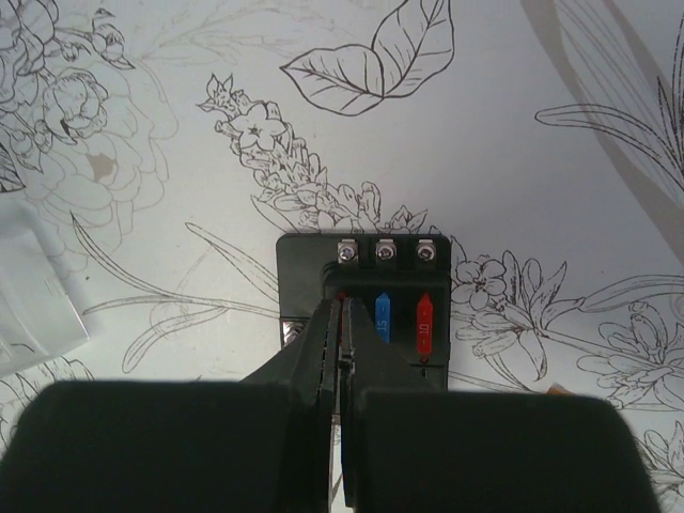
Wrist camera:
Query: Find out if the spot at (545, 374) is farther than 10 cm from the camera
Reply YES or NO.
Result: YES.
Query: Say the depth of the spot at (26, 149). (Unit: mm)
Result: I'd estimate 184 mm.
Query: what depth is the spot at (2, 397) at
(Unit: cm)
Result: Somewhere near 21.7 cm.
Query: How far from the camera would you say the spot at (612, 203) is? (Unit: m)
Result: Its depth is about 0.155 m.
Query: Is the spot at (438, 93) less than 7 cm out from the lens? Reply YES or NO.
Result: NO.
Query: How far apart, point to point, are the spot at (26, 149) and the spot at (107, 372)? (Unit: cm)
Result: That's roughly 10.9 cm.
